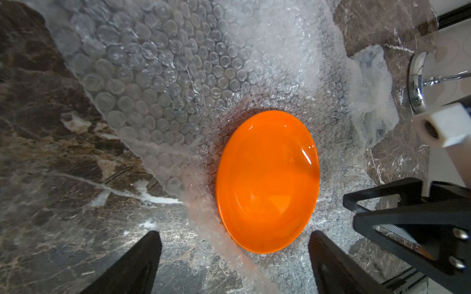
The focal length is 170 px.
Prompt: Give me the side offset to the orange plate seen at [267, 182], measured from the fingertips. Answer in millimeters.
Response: 42 mm right.

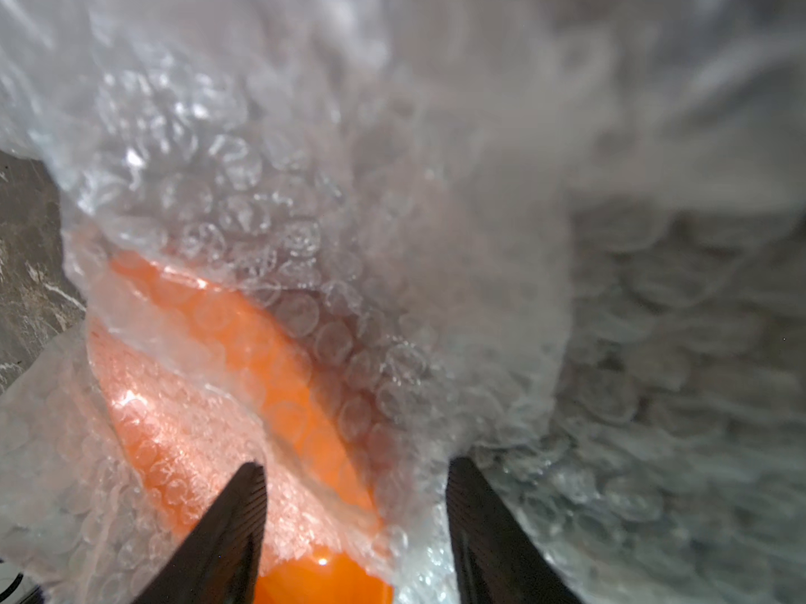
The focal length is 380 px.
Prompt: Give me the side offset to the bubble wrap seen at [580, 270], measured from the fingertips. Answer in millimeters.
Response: 41 mm right.

